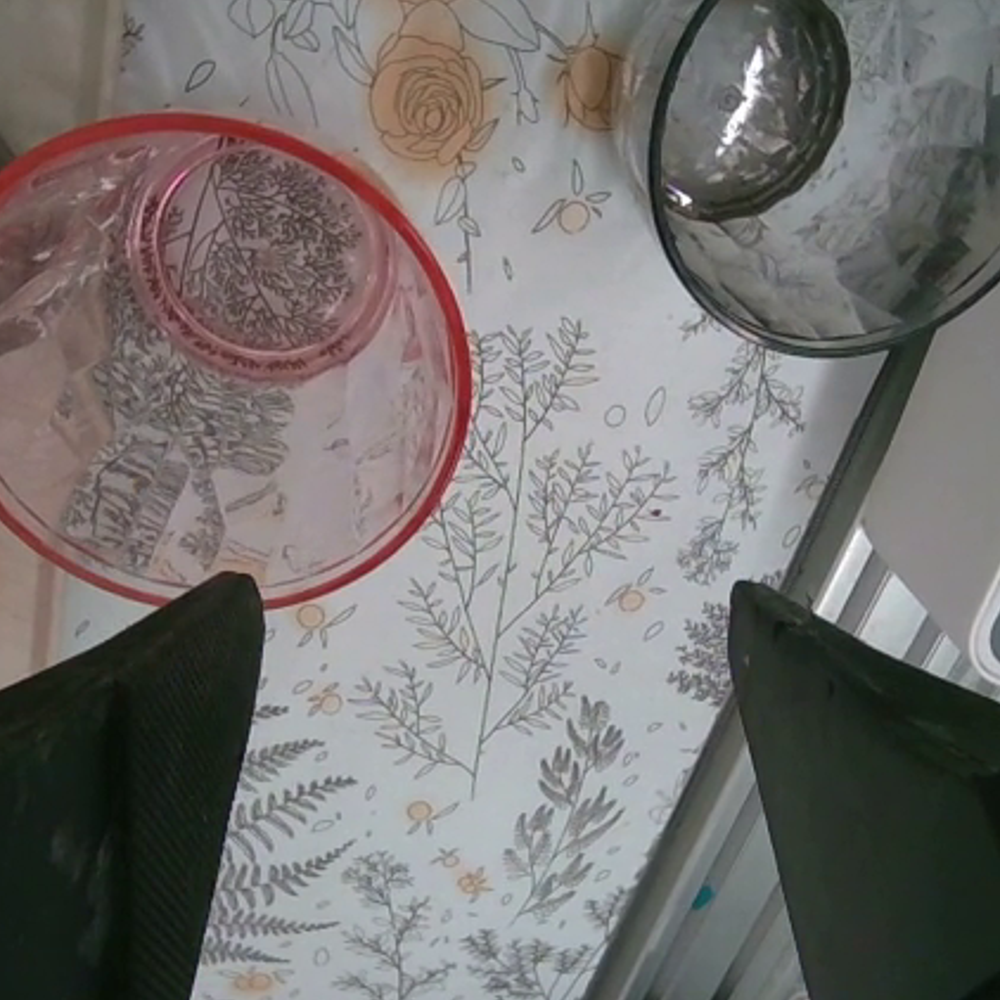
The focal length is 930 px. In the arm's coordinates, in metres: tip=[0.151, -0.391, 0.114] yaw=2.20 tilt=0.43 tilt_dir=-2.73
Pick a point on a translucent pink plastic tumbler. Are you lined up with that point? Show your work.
Translucent pink plastic tumbler: at (200, 366)
Spot straight below the gripper: (455, 377)
Error right in the picture ≈ -0.065 m
Error up in the picture ≈ 0.006 m
Picture right, in the arm's axes = (cos(yaw), sin(yaw)) = (cos(2.20), sin(2.20)) = (-0.589, 0.808)
Picture up, in the arm's axes = (-sin(yaw), cos(yaw)) = (-0.808, -0.589)
Move = error right × picture right + error up × picture up = -0.065 × (-0.589, 0.808) + 0.006 × (-0.808, -0.589) = (0.033, -0.056) m
Goal = tip + move = (0.151, -0.391) + (0.033, -0.056) = (0.184, -0.447) m
Distance to move = √(0.033² + (-0.056)²) = 0.065 m
Lined up (within 0.02 m)? 0.065 ≥ 0.02, so no
